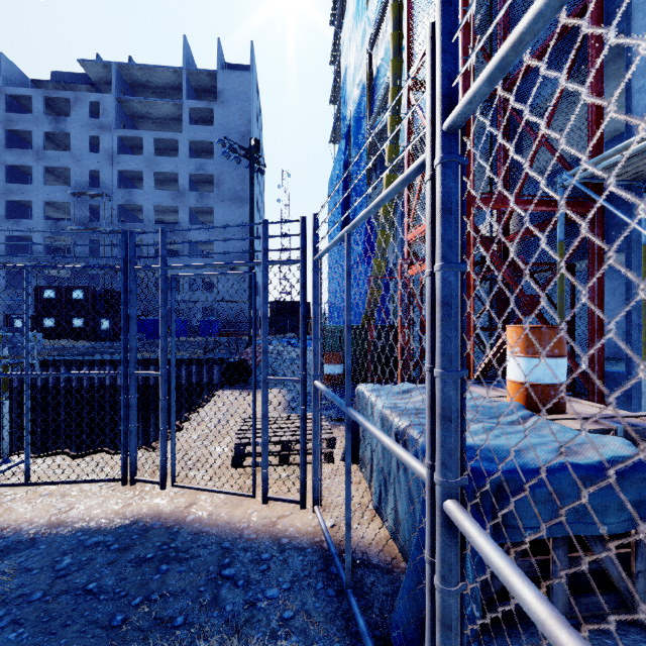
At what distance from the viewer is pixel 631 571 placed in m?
1.86

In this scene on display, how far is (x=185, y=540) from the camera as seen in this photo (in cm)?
259

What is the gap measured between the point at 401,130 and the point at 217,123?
35.8 meters

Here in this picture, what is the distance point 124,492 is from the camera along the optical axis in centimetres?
337

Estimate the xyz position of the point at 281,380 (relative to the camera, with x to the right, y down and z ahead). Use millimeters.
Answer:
(-397, 540, 3059)

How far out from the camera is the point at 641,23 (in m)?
5.43

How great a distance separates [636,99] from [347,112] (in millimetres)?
20247

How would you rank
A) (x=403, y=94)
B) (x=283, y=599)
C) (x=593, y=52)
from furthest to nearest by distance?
(x=403, y=94) > (x=593, y=52) > (x=283, y=599)

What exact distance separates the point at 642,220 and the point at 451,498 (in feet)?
22.3

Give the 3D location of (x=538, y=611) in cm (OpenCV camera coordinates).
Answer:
(39, 53, 59)

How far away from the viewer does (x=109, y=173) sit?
124 ft

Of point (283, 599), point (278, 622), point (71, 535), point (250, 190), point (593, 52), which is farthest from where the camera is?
point (250, 190)

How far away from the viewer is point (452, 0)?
3.12 feet

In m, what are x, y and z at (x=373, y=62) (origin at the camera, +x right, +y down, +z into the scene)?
(2.67, -13.67, 16.92)

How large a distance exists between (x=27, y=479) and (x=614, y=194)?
977 centimetres

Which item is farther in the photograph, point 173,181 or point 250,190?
point 173,181

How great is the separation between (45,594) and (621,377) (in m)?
8.22

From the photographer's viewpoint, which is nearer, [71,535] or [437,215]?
[437,215]

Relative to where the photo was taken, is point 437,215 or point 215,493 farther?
point 215,493

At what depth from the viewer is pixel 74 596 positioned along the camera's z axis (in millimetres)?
2062

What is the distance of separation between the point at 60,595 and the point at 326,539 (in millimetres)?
1764

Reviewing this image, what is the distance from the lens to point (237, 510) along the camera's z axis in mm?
3016

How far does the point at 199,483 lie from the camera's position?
3.51 meters
